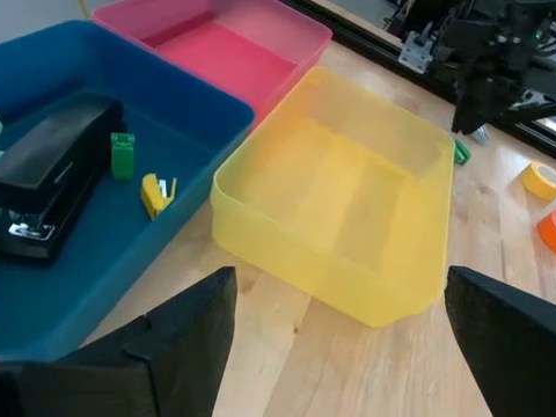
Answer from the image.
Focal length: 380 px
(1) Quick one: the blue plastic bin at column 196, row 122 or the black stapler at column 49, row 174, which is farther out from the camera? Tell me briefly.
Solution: The blue plastic bin.
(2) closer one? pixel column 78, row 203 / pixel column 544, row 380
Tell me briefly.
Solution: Pixel column 544, row 380 is closer.
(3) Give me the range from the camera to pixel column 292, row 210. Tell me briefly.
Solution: Pixel column 292, row 210 sits about 0.363 meters away.
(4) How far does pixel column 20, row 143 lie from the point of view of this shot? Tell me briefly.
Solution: 0.243 meters, roughly.
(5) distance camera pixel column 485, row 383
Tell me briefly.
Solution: Estimated at 0.083 meters.
